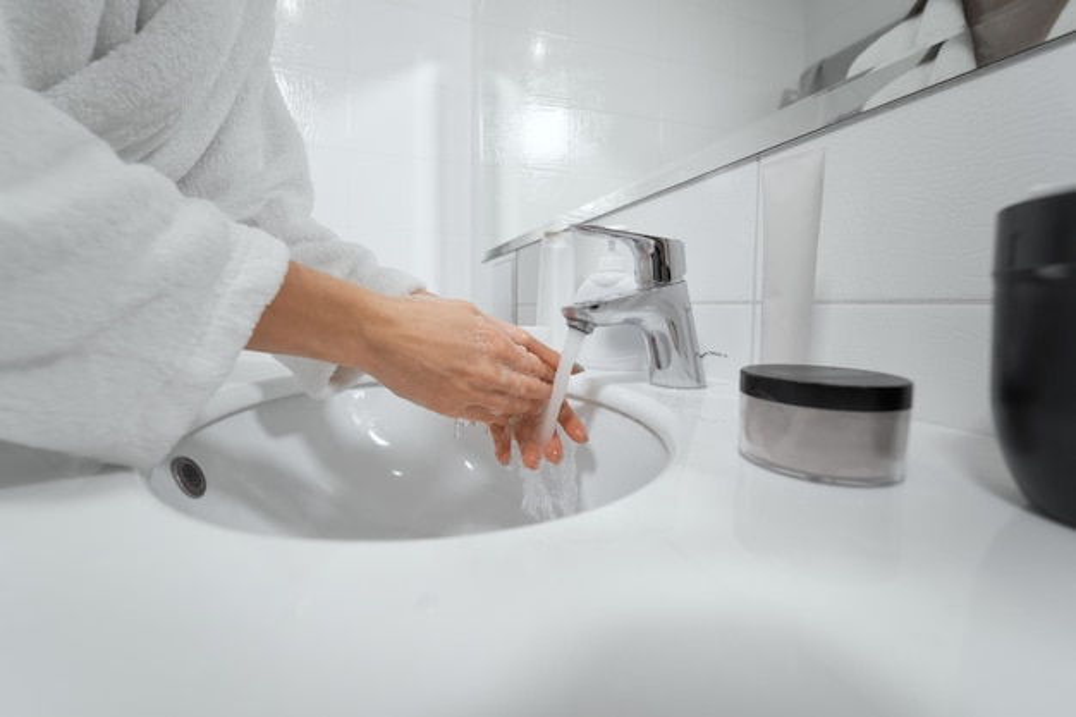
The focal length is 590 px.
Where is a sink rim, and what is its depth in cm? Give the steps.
Pixel: (583, 389)
Endpoints: (140, 471), (676, 435)
Size in the image = √((676 − 140)² + (471 − 435)²) = 537 px
Real size ≈ 39.3 cm
Depth = focal length × real size / size in the image = 590 × 39.3 / 537 = 43.2 cm
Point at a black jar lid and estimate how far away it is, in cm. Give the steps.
Pixel: (825, 387)
Endpoints: (739, 379), (910, 394)
Size in the image = √((910 − 739)² + (394 − 379)²) = 172 px
Real size ≈ 7.5 cm
Depth = focal length × real size / size in the image = 590 × 7.5 / 172 = 25.7 cm
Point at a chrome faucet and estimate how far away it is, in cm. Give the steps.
Pixel: (650, 308)
Endpoints: (607, 227), (690, 387)
Size in the image = √((690 − 607)² + (387 − 227)²) = 180 px
Real size ≈ 12.9 cm
Depth = focal length × real size / size in the image = 590 × 12.9 / 180 = 42.3 cm
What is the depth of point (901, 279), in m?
0.35
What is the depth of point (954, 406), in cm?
33.4
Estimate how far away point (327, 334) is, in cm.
32.0
